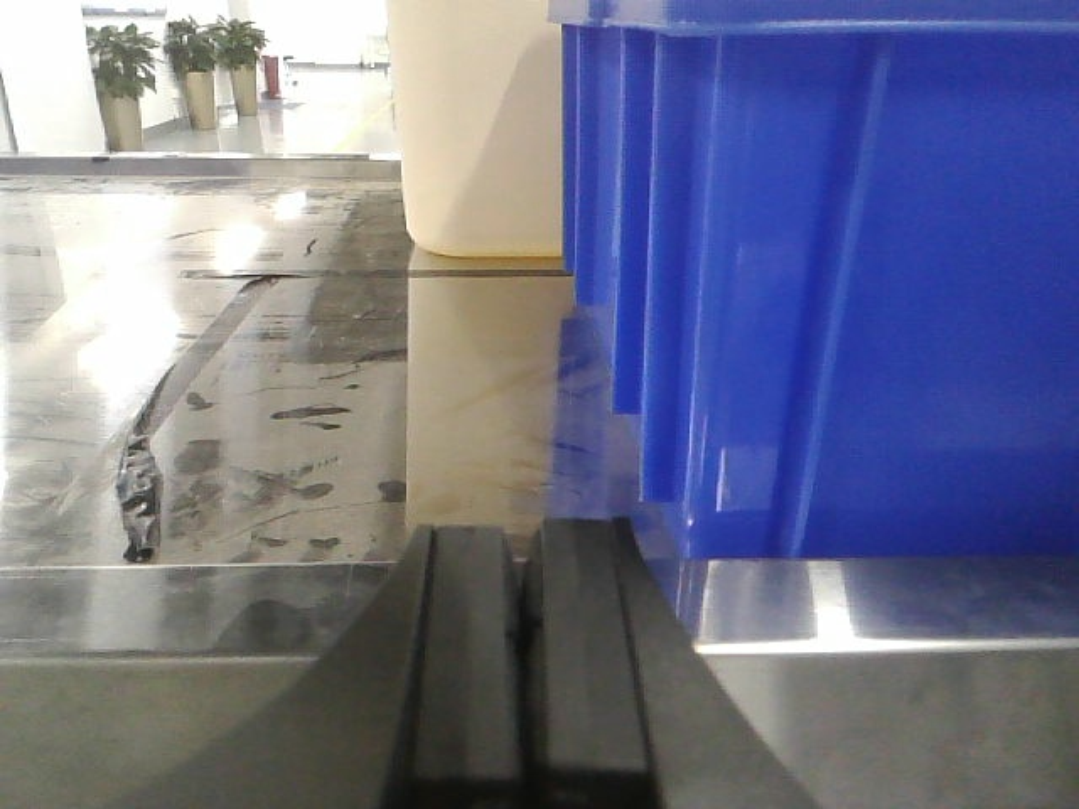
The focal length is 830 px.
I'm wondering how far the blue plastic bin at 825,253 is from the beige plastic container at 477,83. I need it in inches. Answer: Approx. 15 inches.
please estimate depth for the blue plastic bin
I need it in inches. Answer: Approx. 8 inches.
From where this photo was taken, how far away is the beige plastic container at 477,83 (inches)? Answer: Approx. 21 inches.
